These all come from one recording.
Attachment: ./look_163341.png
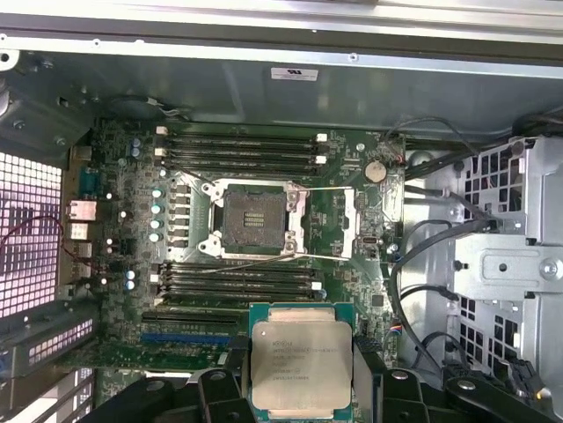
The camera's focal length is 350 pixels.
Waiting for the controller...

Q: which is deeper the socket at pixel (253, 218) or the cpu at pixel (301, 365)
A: socket
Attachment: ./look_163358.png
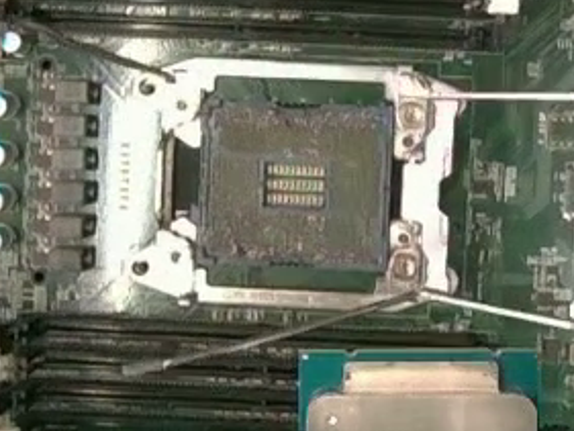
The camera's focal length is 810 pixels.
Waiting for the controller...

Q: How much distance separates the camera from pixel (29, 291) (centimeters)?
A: 26.7
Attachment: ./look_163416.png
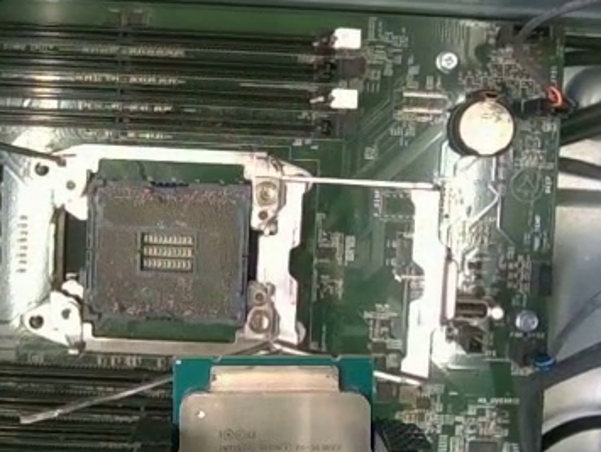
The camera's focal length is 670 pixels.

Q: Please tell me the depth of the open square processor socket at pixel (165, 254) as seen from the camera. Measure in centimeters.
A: 24.3
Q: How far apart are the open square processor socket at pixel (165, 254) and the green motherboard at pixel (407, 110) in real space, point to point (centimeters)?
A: 10.4
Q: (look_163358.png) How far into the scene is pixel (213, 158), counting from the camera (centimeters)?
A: 25.4
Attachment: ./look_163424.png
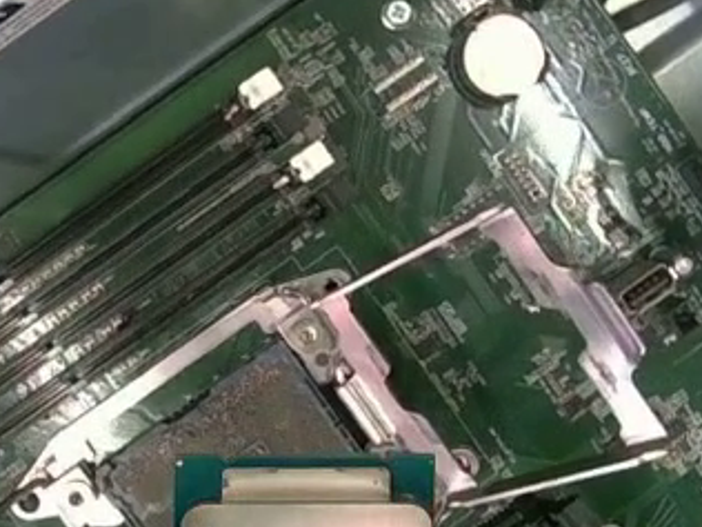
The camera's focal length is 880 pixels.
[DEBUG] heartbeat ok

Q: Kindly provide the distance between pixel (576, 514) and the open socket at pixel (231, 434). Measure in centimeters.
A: 8.5
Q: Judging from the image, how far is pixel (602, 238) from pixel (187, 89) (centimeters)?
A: 11.3
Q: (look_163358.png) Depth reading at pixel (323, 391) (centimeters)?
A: 14.8
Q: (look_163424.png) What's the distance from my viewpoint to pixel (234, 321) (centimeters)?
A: 22.2
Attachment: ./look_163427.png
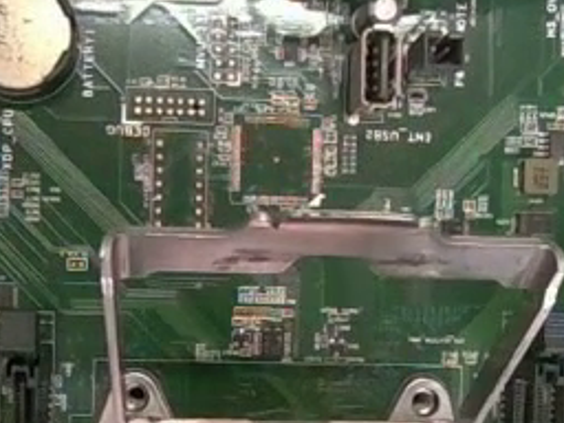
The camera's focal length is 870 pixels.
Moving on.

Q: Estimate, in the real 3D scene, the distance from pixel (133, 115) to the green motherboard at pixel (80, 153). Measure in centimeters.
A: 1.2
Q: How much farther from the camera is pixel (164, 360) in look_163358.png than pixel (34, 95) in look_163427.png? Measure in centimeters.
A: 9.9
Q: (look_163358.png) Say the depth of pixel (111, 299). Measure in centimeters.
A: 26.4
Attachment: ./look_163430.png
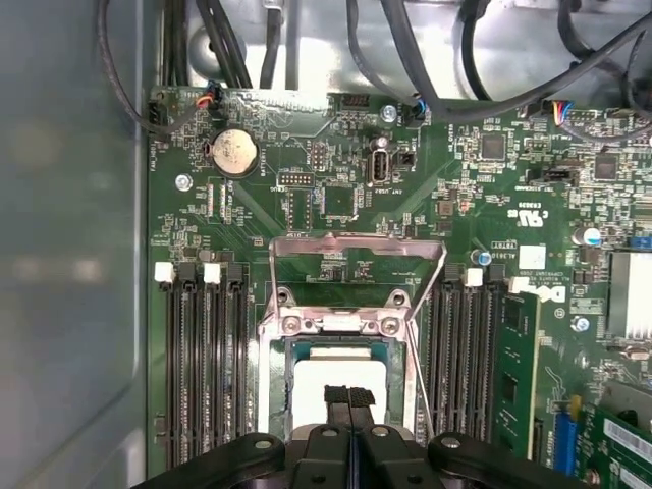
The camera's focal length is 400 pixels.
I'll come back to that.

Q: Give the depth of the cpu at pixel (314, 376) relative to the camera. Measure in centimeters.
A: 18.8
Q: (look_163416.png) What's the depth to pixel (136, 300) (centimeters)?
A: 24.3
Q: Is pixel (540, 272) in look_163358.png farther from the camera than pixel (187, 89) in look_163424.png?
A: Yes
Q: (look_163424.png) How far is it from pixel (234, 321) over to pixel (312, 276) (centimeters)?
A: 2.3
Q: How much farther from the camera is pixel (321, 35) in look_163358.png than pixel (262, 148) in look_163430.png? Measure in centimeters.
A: 5.7
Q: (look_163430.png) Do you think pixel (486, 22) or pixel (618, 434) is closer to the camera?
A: pixel (618, 434)
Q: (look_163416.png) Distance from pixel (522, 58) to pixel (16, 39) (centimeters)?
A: 18.4
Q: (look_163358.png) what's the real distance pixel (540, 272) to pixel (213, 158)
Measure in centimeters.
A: 10.9
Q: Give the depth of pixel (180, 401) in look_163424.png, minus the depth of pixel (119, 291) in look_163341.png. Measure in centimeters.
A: -10.9
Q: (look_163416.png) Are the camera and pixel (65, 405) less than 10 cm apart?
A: No
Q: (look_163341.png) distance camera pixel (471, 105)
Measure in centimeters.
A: 25.9
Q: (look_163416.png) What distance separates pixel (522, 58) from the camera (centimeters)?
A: 24.8
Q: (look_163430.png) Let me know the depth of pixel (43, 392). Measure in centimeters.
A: 11.8
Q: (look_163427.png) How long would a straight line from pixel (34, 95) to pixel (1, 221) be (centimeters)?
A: 2.4
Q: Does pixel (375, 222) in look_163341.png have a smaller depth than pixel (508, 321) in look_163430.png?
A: No
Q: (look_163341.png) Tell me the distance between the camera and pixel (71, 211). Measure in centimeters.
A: 30.3
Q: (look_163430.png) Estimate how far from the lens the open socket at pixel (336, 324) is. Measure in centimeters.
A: 19.0
